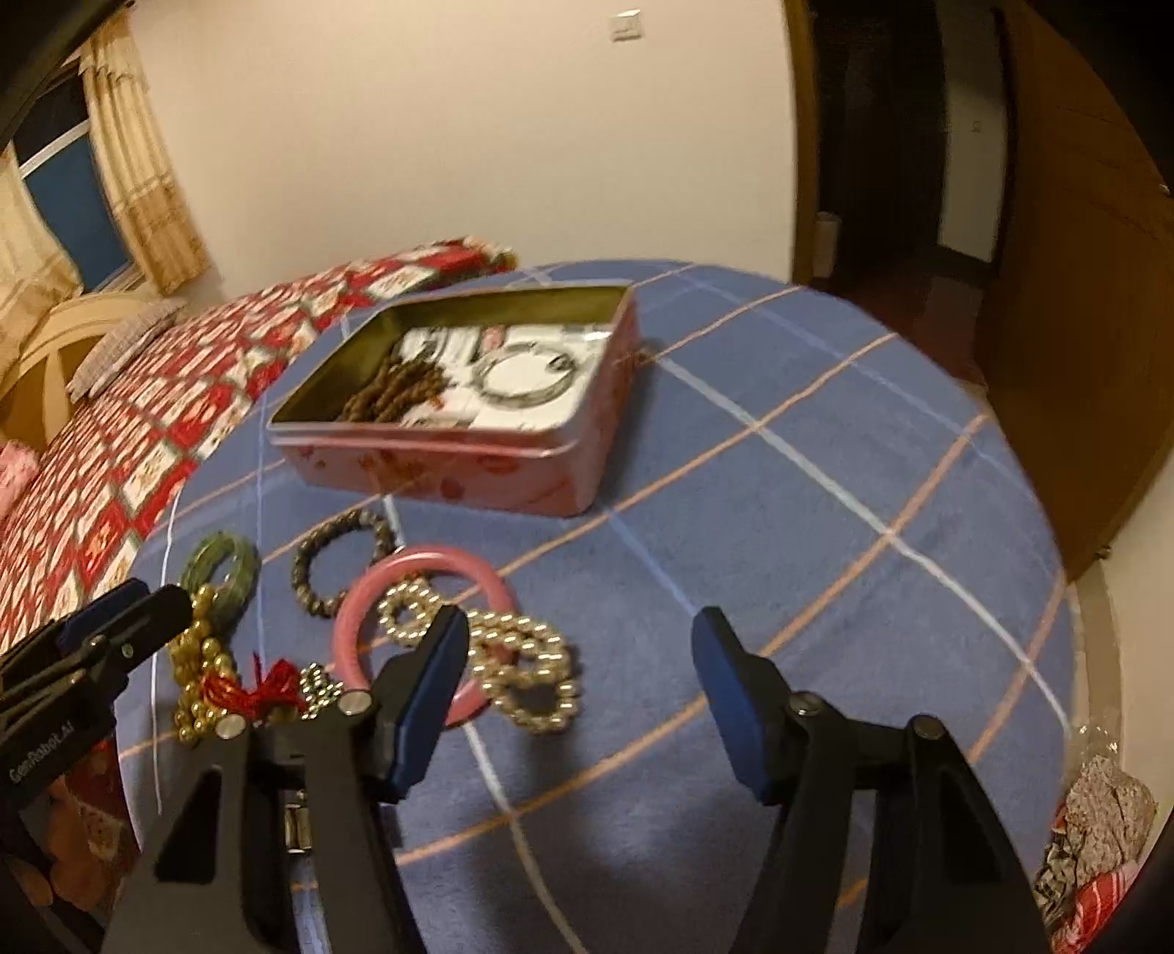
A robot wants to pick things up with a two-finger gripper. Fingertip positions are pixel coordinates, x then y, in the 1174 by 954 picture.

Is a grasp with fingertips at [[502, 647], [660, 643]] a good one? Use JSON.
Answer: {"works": false, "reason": "finger_hits_object"}

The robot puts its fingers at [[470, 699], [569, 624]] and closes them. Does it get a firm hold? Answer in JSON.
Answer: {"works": true}

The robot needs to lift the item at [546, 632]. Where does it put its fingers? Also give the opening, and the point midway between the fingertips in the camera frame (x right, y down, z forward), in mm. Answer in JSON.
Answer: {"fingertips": [[453, 681], [602, 657]], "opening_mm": 55, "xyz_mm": [-17, 60, 150]}

